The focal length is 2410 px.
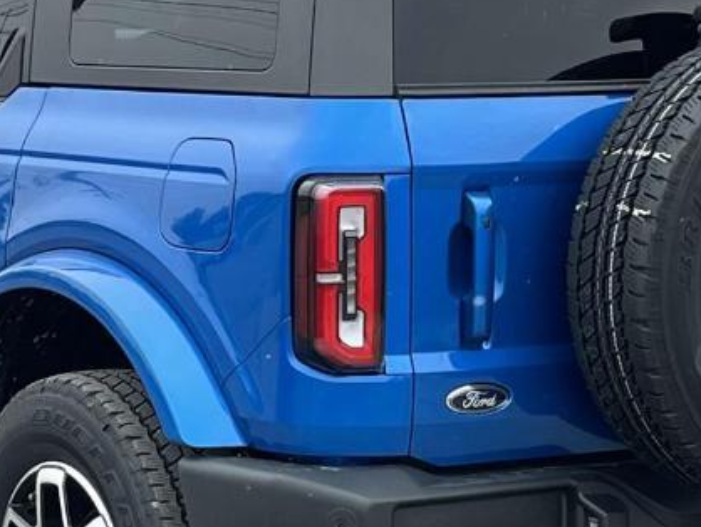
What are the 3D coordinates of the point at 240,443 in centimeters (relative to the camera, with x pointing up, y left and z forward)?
(-33, 20, 437)

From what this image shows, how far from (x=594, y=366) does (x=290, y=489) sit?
576 millimetres

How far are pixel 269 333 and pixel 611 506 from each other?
27.4 inches

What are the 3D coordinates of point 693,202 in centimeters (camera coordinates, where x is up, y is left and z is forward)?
(10, -59, 414)

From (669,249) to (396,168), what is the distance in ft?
1.62

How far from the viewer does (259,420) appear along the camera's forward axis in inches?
170

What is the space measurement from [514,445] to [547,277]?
311 mm

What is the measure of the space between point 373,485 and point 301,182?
1.79 feet

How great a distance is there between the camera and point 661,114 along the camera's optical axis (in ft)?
13.8

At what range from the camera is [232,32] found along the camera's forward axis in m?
4.55

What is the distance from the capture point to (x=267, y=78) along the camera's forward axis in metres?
4.41

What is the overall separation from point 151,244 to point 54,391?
15.2 inches

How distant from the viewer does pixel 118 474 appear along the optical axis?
14.6ft

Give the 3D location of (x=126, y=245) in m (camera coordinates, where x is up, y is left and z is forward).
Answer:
(0.03, 0.42, 4.57)

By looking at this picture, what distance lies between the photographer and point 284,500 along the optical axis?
4.22 m

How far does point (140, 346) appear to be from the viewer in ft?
14.6

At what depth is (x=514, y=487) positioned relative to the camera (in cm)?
430

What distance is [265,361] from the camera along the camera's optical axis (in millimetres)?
4281
